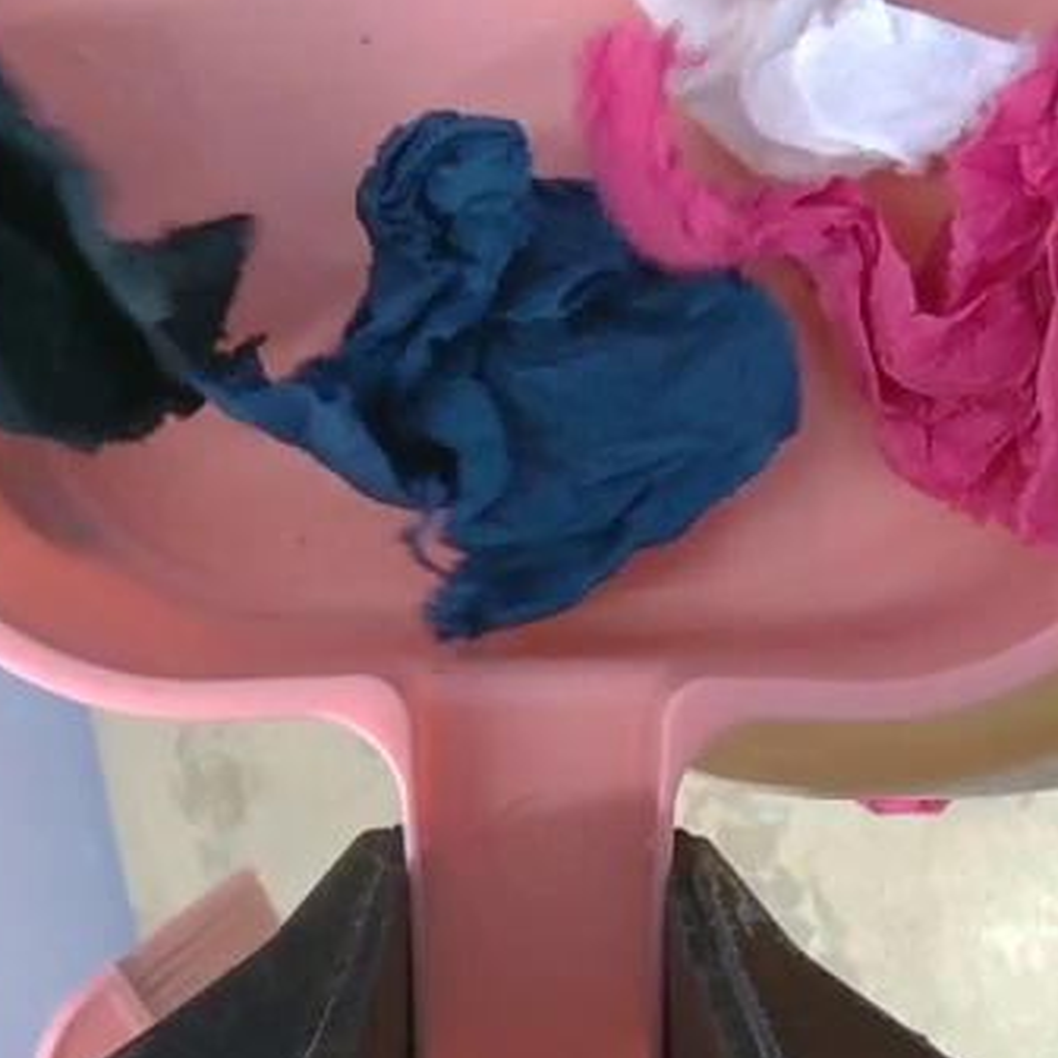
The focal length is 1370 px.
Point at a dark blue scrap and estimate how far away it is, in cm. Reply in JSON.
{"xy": [555, 388], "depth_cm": 14.0}
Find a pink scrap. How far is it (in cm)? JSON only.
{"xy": [990, 335], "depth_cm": 13.4}
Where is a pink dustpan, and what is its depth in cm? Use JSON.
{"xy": [174, 577], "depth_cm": 14.9}
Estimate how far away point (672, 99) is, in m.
0.142
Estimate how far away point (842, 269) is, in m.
0.141
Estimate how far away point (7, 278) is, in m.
0.130
